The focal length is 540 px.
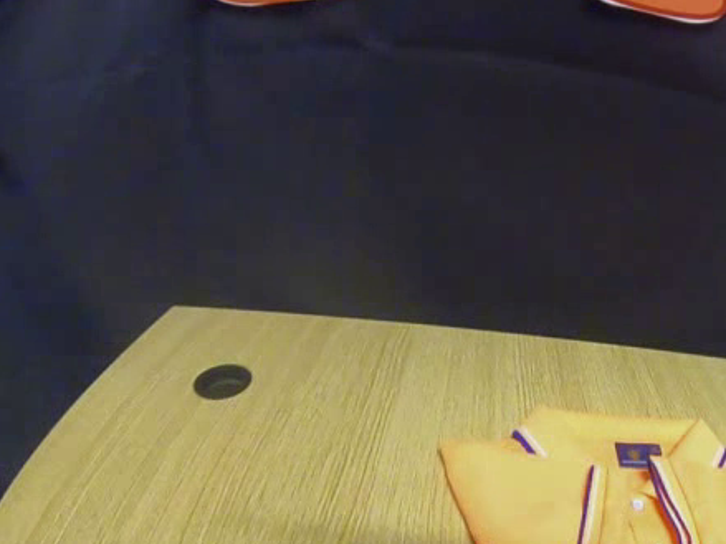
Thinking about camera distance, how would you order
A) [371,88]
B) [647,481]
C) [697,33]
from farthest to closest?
[371,88], [697,33], [647,481]

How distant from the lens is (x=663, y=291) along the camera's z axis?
471 mm

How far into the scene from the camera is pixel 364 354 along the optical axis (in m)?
0.52

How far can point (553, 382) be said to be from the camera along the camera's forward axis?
45.5 centimetres

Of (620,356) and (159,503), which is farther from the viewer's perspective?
(620,356)

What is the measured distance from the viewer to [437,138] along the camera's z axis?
480 mm

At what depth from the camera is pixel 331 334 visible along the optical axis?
56.3 cm

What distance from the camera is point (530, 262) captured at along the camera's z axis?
50.5 centimetres

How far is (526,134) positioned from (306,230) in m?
0.24

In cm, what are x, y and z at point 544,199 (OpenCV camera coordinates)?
(16.2, -8.0, 47.2)

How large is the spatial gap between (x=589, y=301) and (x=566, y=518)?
11.34 inches

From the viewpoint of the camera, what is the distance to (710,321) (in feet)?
1.53

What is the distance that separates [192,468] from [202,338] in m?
0.22

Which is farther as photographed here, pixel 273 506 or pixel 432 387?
pixel 432 387

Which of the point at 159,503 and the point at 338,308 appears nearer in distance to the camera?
the point at 159,503

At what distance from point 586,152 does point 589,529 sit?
0.36 meters

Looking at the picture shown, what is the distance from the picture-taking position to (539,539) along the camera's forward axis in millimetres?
265

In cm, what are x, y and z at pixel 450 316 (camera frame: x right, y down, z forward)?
(9.4, 5.4, 55.8)

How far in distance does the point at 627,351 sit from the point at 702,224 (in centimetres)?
18.0

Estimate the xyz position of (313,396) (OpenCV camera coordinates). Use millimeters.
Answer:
(-46, 117, 455)

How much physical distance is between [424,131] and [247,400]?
0.31 meters

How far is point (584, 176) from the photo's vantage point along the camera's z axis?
449 millimetres

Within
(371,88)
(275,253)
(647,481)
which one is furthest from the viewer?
(275,253)
